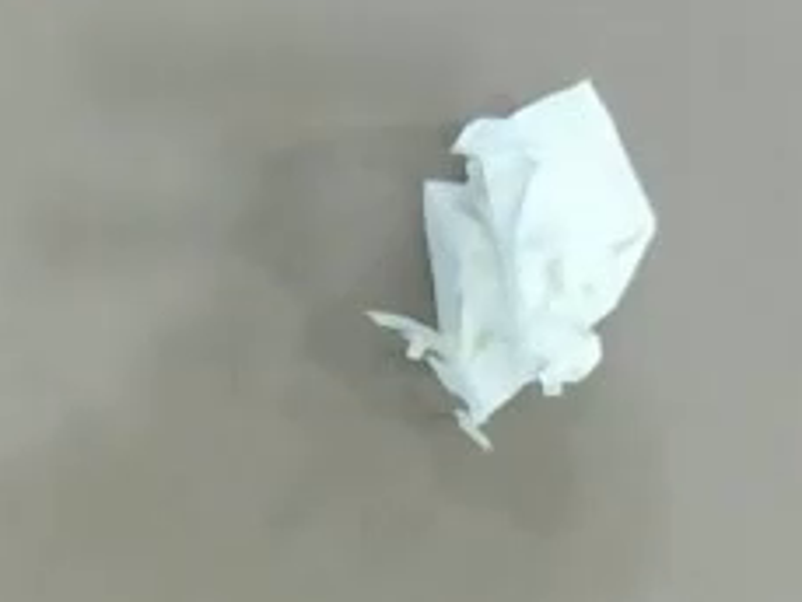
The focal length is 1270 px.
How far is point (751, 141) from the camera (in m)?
0.275
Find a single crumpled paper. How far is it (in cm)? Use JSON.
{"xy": [523, 264], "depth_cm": 23.2}
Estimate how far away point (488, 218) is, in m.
0.237
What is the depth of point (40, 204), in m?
0.261
